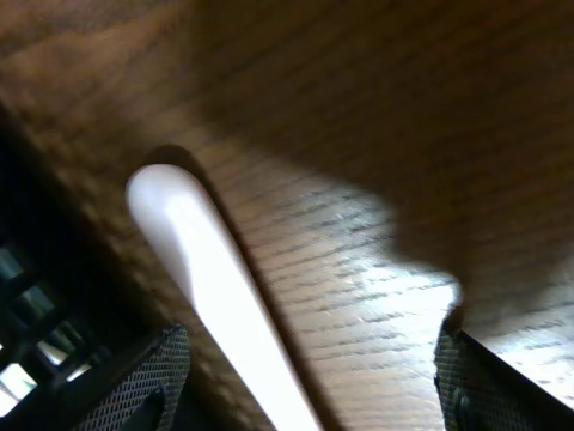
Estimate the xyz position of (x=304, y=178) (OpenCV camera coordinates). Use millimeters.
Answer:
(4, -8, 85)

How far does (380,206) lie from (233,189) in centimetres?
3.5

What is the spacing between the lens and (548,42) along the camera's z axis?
5.9 centimetres

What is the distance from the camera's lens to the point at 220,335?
0.11 meters

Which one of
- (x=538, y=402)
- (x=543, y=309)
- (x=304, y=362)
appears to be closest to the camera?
(x=538, y=402)

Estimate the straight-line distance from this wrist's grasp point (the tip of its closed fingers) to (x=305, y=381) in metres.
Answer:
0.03

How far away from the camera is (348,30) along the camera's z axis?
0.226 ft

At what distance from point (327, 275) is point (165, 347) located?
0.04 m

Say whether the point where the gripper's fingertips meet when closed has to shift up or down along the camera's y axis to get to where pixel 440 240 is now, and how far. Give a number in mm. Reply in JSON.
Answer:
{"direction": "up", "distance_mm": 29}

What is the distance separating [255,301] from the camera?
0.10 metres

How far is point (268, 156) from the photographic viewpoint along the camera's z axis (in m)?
0.09

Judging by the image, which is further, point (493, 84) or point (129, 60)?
point (129, 60)

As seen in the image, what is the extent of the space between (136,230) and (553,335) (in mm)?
107

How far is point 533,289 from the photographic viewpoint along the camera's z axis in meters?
0.08

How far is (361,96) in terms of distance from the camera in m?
0.07

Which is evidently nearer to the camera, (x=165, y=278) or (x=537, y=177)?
(x=537, y=177)

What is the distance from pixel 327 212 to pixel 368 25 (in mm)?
39

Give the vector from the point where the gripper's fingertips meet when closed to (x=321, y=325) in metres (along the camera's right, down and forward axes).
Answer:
(0.004, -0.005, 0.008)

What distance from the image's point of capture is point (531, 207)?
71mm

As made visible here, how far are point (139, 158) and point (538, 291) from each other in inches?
3.81

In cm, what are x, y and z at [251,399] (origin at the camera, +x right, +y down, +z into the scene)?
(-1.1, 6.0, 12.8)

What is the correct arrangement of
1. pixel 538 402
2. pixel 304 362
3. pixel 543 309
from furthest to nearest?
pixel 304 362
pixel 543 309
pixel 538 402

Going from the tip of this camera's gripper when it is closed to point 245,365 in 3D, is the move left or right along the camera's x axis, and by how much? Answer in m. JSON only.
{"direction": "left", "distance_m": 0.018}

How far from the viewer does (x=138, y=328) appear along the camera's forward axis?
130 mm

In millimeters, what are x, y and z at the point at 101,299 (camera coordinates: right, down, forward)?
(-57, 26, 122)

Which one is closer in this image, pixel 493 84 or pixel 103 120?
pixel 493 84
